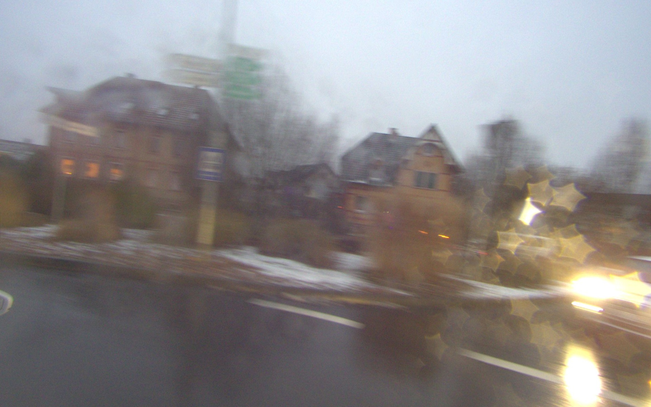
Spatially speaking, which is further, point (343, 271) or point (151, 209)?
point (151, 209)

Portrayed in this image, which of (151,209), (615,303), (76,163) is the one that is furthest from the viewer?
(76,163)

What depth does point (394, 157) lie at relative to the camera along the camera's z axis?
32631 mm

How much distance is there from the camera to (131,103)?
32397 millimetres

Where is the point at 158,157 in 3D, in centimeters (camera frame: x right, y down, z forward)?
(-1561, -487, 3091)

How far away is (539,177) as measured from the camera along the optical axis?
1437cm

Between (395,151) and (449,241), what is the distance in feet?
88.3

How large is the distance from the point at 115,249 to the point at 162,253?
0.92 m

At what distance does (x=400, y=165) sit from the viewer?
3038 cm

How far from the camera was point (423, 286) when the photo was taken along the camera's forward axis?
723 cm

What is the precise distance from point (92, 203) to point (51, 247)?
4.93 metres

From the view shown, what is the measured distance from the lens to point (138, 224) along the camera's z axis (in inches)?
484

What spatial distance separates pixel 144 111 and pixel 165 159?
4959 mm

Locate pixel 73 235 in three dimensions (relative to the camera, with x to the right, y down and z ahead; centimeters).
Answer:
(-536, 46, 706)

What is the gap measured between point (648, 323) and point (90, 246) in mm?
10097

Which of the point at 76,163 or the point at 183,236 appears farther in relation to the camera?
the point at 76,163

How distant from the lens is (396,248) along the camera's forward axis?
7.15m

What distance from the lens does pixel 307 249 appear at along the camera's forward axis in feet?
26.7

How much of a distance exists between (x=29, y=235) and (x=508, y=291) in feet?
35.8

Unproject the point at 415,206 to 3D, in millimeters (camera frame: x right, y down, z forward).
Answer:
(1982, -136, 7519)

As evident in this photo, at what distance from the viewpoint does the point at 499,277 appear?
8.72 metres

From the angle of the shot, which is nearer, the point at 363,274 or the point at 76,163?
the point at 363,274

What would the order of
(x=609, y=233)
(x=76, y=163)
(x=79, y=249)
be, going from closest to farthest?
(x=79, y=249) → (x=609, y=233) → (x=76, y=163)
